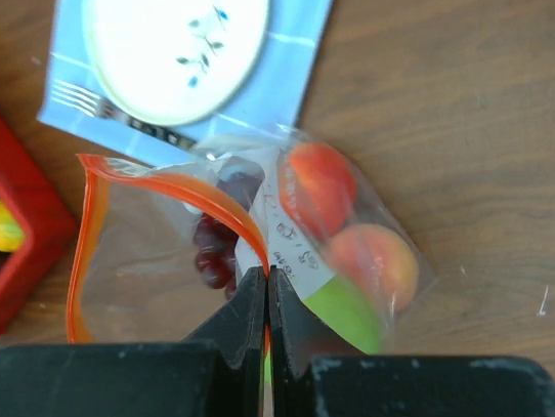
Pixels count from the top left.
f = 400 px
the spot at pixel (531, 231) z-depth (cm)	30.8
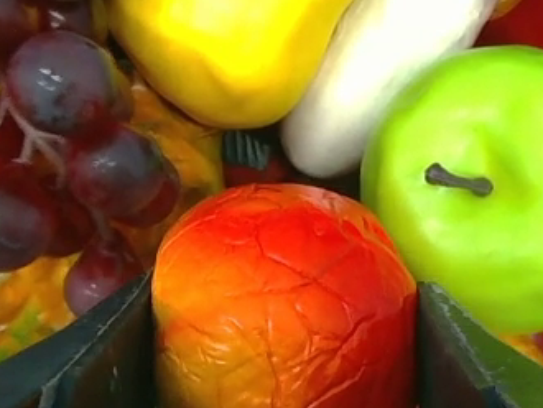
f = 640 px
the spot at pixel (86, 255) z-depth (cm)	16.1
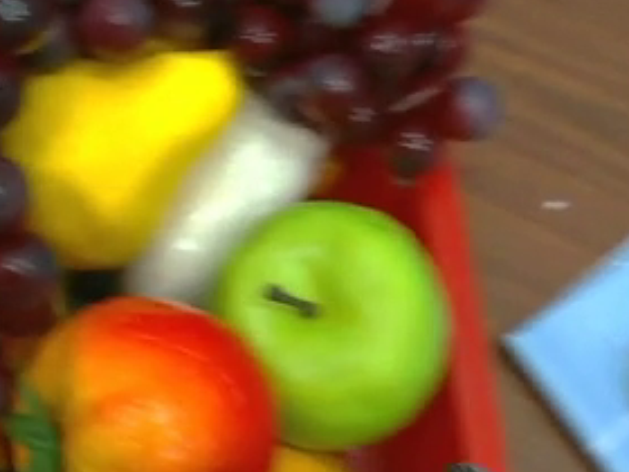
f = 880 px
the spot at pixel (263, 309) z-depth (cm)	25.9
